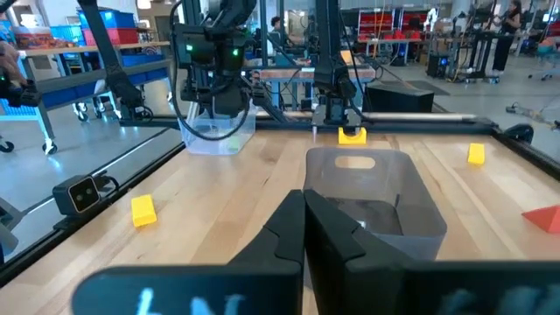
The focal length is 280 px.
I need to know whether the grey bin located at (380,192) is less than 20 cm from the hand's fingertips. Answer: No.
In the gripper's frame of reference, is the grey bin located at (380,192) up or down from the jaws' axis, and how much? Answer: 14.4 cm down.
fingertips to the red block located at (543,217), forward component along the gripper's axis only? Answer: 21.2 cm.
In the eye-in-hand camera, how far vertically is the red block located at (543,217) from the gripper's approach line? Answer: 14.2 cm down.
